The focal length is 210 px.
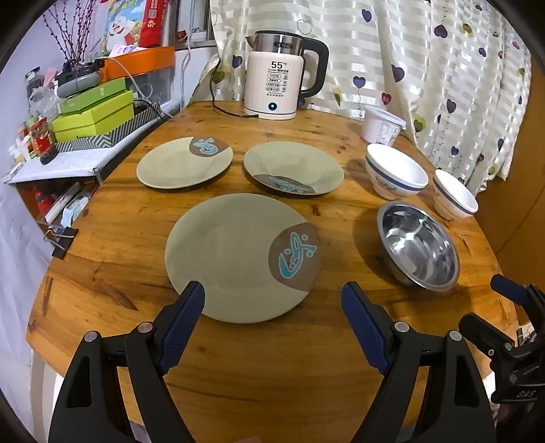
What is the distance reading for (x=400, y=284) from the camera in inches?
7.75

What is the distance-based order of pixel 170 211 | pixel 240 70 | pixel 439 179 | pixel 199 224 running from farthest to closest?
1. pixel 240 70
2. pixel 439 179
3. pixel 170 211
4. pixel 199 224

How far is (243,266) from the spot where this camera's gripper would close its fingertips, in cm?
6.7

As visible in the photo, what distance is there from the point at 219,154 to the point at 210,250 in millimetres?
173

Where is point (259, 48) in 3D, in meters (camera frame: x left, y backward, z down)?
(0.027, -0.357, -0.423)

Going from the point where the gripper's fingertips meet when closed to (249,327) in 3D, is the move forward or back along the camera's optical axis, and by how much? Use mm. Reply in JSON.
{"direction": "forward", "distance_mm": 27}

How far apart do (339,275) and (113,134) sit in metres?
0.51

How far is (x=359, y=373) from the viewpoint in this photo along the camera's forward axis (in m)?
0.13

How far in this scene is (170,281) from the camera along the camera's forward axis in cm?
17.5

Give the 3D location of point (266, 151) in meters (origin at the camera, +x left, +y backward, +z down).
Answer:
(0.007, -0.319, -0.123)

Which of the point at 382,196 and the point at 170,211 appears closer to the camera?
the point at 170,211

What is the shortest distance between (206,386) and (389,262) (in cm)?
20.3

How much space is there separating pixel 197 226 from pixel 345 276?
161 mm

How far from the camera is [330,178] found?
0.949 feet

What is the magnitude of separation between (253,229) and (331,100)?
59.8 cm

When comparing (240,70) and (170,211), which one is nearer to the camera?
(170,211)

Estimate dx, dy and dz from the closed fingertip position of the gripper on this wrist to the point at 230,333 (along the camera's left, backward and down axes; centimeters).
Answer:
(3.3, -2.2, 5.0)

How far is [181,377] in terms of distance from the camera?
0.12 m

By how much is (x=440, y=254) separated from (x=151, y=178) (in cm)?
40.2

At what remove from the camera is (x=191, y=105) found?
0.54 meters

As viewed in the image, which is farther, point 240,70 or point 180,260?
point 240,70

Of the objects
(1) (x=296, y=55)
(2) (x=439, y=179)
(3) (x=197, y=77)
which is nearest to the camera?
(2) (x=439, y=179)

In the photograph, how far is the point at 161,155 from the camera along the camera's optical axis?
293mm

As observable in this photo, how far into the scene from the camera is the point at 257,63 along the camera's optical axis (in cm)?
37.8

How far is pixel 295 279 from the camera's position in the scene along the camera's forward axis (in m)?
0.18

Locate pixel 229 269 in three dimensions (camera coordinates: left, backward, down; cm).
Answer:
(3.9, -18.8, 3.7)

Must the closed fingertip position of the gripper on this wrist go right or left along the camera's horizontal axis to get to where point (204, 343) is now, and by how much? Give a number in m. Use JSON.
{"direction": "left", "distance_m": 0.053}
